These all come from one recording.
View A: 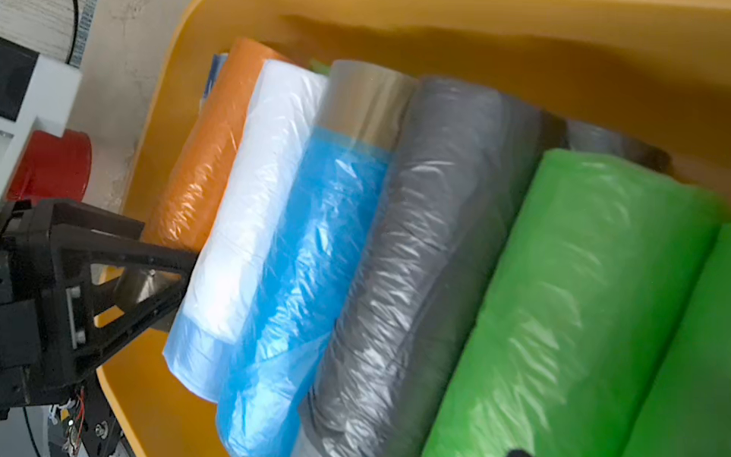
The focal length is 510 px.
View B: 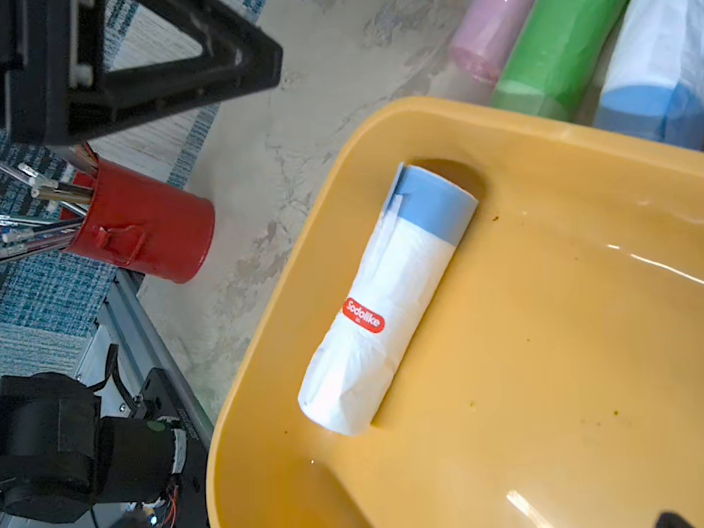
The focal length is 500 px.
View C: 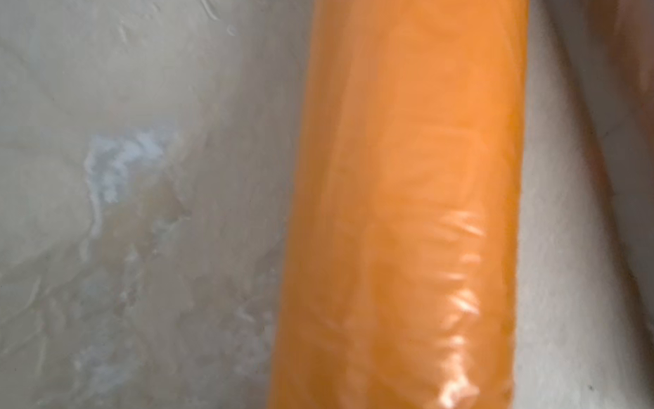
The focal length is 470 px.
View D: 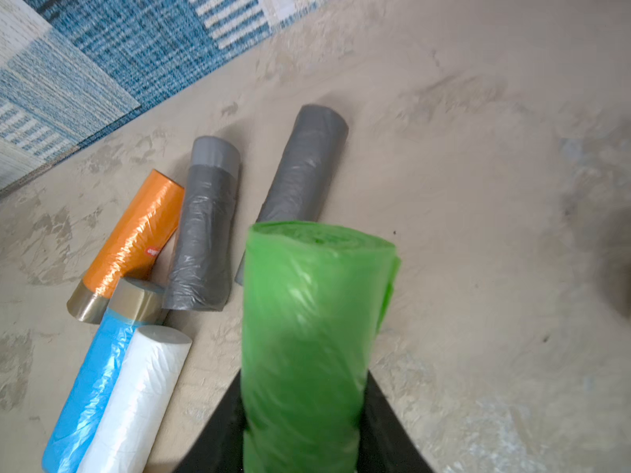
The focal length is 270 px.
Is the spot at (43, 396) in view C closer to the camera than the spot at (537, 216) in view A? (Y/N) Y
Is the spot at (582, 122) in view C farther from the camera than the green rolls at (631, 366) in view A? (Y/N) N
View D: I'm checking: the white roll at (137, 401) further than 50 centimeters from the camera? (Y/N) N
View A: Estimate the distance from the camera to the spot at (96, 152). 52.4 centimeters
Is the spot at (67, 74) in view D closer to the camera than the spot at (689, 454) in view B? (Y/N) N
